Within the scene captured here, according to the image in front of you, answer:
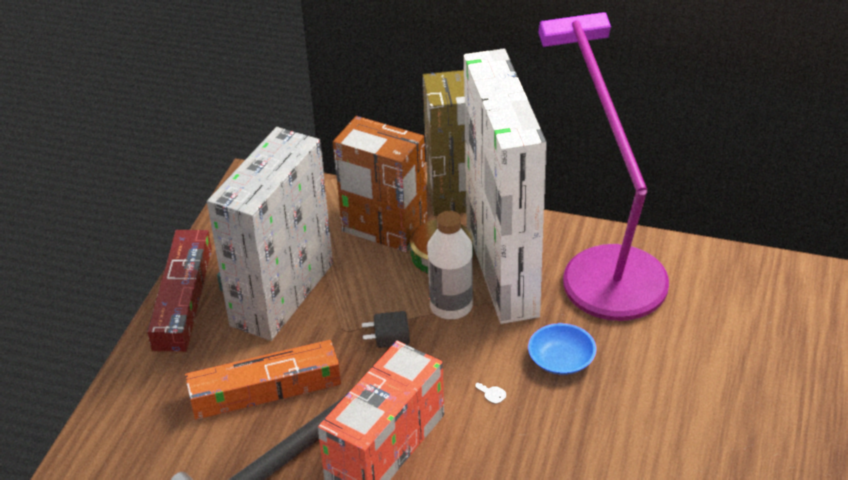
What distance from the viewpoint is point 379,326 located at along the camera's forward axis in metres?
1.727

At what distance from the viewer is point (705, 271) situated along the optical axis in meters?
1.822

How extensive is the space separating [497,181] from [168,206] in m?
1.493

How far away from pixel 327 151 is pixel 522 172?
88.5 cm

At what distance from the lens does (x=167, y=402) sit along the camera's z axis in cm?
167.9

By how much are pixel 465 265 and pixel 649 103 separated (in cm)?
59.6

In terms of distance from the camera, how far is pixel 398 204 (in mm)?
1814

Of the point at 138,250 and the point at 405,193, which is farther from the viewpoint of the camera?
the point at 138,250

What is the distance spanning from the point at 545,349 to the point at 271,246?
0.369 m

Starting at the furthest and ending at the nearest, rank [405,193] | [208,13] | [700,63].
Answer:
[208,13] → [700,63] → [405,193]

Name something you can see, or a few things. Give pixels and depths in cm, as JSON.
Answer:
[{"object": "key", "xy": [492, 394], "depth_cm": 166.7}]

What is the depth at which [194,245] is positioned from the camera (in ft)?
6.034

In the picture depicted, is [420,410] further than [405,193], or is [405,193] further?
[405,193]

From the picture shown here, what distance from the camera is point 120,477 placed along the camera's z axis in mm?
1594

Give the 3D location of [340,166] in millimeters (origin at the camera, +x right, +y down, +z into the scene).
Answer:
(-112, -99, 1822)

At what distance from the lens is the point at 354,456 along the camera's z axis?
1.509 meters

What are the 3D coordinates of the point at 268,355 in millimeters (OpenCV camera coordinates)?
(-193, 143, 1679)

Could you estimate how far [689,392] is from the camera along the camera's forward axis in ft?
5.455
